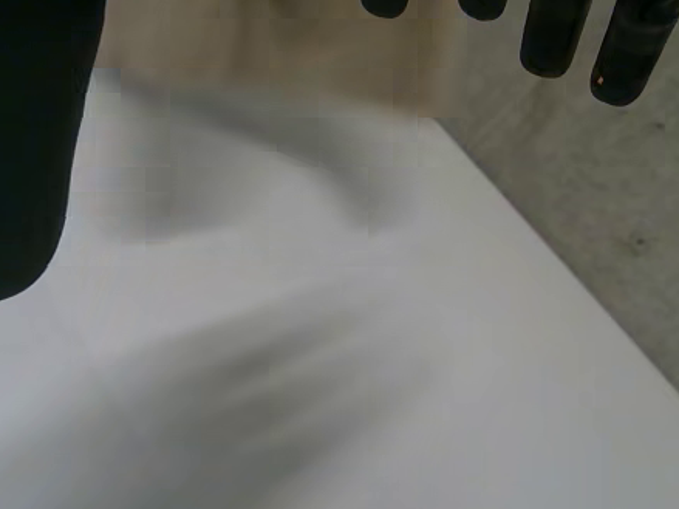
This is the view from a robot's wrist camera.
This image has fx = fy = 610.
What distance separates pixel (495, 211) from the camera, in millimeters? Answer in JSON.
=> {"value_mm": 669}
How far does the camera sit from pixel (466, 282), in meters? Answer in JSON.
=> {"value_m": 0.523}
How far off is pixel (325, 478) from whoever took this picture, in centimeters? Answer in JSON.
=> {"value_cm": 30.6}
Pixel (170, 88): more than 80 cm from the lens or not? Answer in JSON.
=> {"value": false}
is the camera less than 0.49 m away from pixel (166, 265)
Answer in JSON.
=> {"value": true}
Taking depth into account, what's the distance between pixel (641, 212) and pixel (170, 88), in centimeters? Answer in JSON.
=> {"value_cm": 48.1}
